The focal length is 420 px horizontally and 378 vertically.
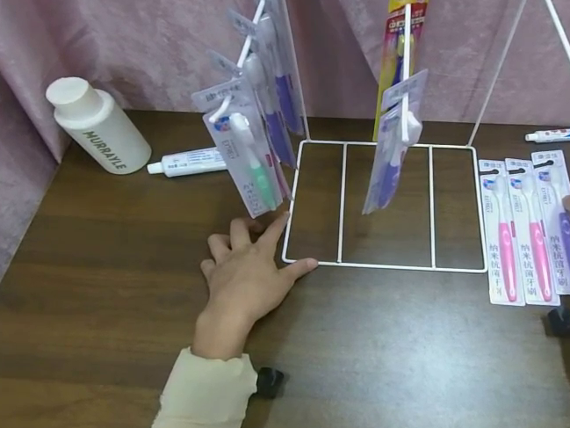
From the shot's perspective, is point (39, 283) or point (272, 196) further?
point (39, 283)

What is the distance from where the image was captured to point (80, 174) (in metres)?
0.660

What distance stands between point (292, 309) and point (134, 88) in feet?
1.410

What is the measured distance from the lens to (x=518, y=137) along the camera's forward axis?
1.931ft

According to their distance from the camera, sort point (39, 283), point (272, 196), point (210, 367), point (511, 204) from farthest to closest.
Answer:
point (39, 283)
point (511, 204)
point (272, 196)
point (210, 367)

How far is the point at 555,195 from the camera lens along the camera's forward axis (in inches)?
20.61

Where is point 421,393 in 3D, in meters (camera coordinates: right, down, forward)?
(0.146, 0.212, 0.448)

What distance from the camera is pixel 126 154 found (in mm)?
615

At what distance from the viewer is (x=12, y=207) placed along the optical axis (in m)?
0.619

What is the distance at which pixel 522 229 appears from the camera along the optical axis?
514mm

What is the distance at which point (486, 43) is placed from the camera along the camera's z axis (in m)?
0.463

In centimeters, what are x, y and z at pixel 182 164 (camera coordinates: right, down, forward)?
(-14.1, -7.8, 61.6)

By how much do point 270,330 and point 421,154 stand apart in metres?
0.335

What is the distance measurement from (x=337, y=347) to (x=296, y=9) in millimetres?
430

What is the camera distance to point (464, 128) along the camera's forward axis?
605 millimetres

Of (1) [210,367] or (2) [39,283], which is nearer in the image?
(1) [210,367]

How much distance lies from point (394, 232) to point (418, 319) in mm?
124

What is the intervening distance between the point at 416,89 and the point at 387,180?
0.128 metres

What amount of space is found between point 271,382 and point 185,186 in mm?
321

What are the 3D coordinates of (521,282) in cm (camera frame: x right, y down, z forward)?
(28.6, 9.2, 48.3)

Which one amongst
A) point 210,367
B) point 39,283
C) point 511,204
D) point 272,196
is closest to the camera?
point 210,367

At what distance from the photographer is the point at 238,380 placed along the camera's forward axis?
1.344 feet
